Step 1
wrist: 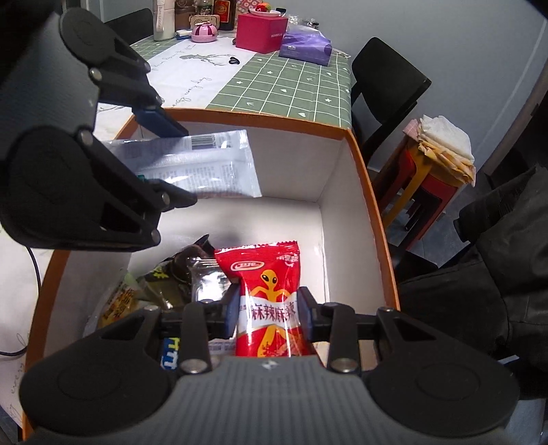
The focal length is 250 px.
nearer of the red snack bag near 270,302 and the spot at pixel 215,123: the red snack bag near 270,302
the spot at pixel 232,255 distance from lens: 15 centimeters
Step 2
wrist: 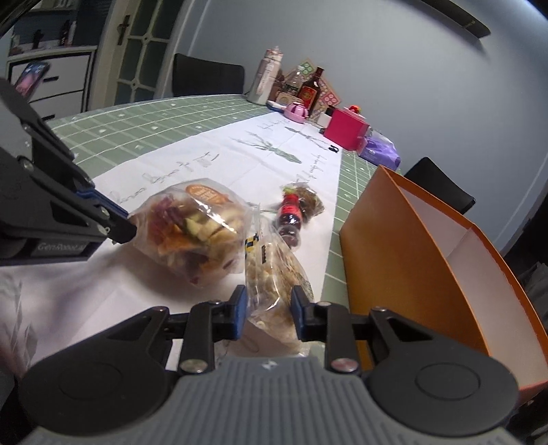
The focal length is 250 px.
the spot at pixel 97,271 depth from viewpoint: 17 centimeters
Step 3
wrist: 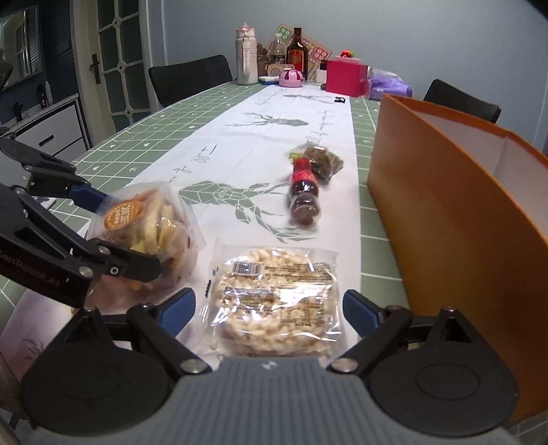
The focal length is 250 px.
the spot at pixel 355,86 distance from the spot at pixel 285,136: 50 centimeters
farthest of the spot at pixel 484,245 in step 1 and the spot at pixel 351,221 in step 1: the spot at pixel 484,245 in step 1
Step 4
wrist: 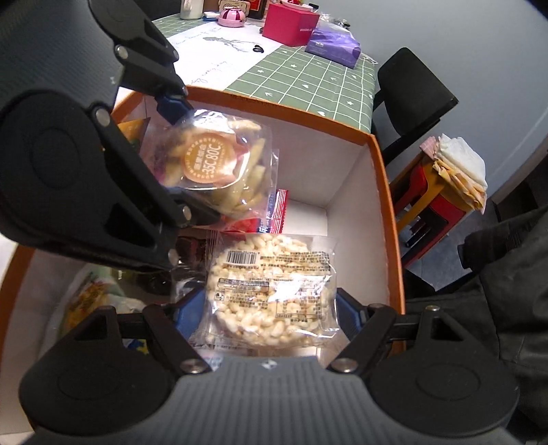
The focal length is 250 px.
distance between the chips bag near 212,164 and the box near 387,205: 11 centimeters
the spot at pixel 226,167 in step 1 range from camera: 19 centimeters
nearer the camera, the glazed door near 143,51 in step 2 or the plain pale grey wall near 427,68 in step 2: the plain pale grey wall
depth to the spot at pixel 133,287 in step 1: 17 centimeters
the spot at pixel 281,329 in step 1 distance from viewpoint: 13 centimeters
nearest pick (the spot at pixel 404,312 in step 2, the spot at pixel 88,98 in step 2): the spot at pixel 404,312 in step 2
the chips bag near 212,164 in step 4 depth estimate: 14 centimeters
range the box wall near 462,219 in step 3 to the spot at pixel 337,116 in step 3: 49 centimeters
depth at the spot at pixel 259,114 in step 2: 80 centimeters
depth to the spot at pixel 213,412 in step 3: 4 centimeters
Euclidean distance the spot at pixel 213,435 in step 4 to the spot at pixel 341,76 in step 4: 67 centimeters
